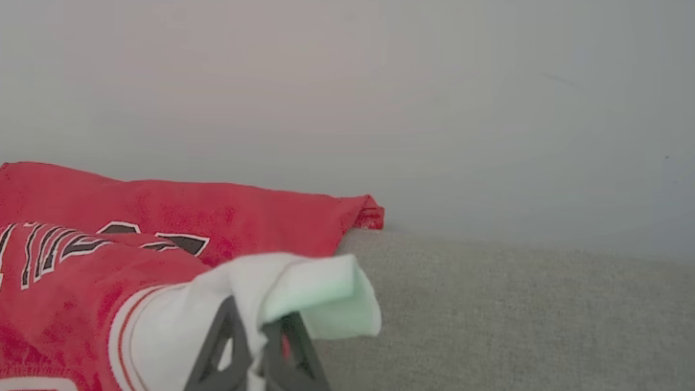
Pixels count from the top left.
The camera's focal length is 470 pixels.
more distant: the surface at (591, 109) or the surface at (528, 227) = surface at (528, 227)
estimated depth of the surface at (621, 205) (inches) = 17
the surface at (472, 215)-the surface at (207, 92) closer to camera = surface at (207, 92)
closer: the surface at (411, 379) or the surface at (363, 145) = surface at (411, 379)
the surface at (528, 227) to the surface at (472, 215) dist (inches) = 2
